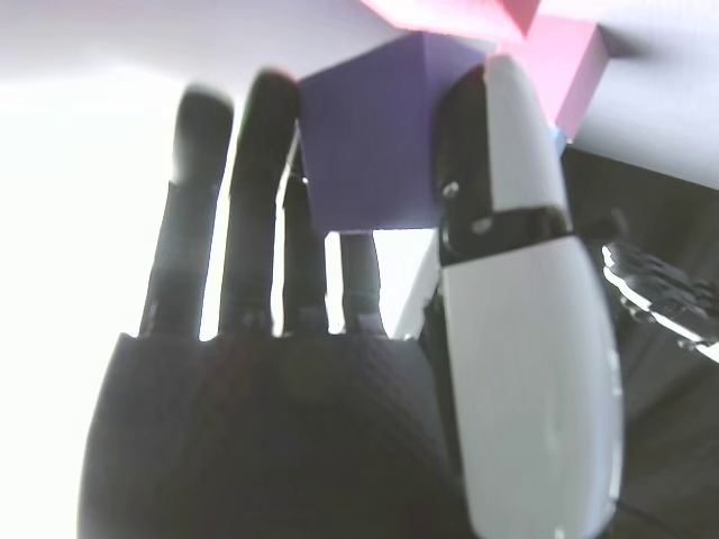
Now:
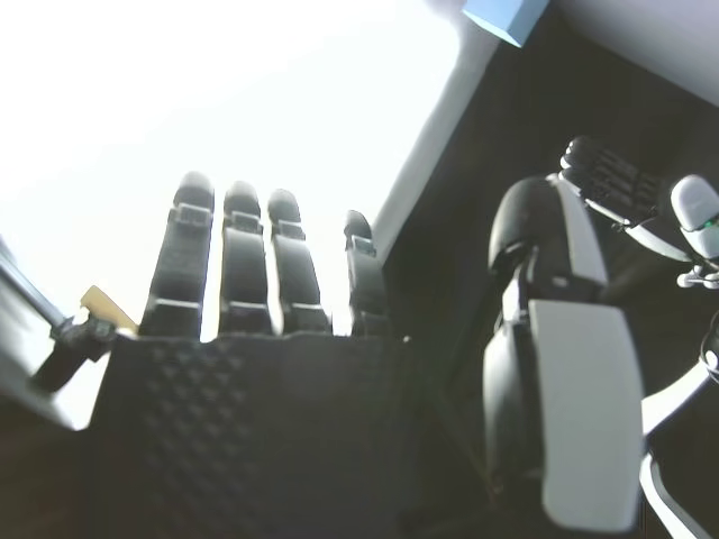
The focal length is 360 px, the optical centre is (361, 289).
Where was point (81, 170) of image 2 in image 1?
[34, 432]
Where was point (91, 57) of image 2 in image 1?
[34, 309]
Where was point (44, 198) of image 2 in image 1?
out of view
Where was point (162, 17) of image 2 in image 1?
[122, 244]
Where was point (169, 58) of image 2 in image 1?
[135, 284]
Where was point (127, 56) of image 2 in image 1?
[82, 296]
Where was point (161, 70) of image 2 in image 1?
[127, 299]
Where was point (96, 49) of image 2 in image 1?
[40, 299]
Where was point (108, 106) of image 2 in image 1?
[62, 354]
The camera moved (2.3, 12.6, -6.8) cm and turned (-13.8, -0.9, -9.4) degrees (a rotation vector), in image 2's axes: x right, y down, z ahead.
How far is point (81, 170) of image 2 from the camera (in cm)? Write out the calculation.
In image 1: (34, 432)
Lens distortion: too large to triangulate
Estimated depth: about 35.5 cm
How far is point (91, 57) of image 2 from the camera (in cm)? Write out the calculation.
In image 1: (34, 309)
Lens distortion: too large to triangulate
Estimated depth: about 30.0 cm
